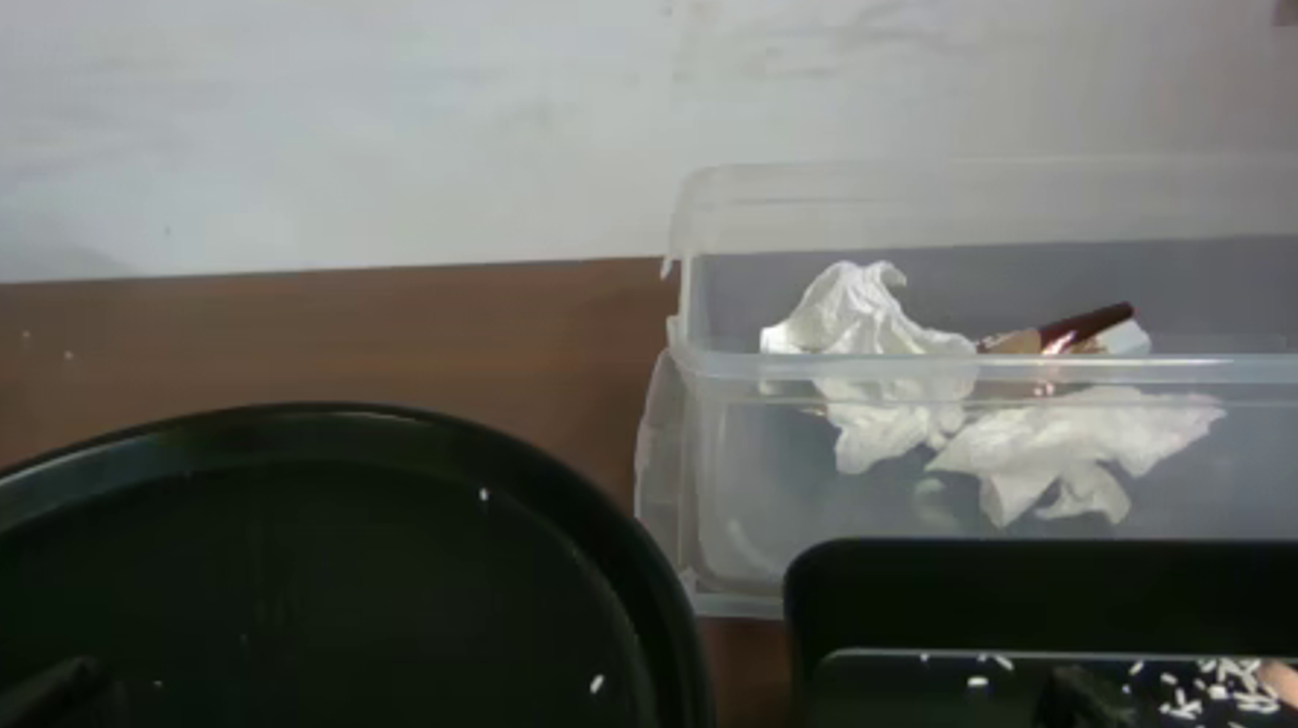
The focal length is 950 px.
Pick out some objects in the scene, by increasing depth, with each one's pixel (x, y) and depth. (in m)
- crumpled white tissue: [1068, 442], 0.288 m
- crumpled white tissue: [849, 308], 0.407 m

